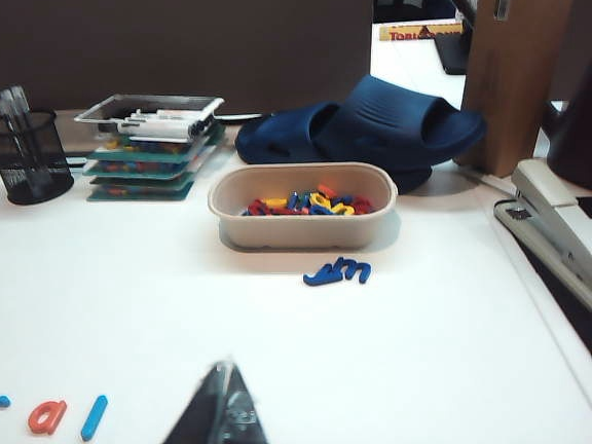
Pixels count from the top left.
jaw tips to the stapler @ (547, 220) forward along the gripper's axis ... 29 cm.
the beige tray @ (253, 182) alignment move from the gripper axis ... 2 cm to the left and 19 cm down.
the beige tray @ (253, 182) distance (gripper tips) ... 45 cm.
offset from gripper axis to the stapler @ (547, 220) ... 25 cm to the right and 16 cm down.
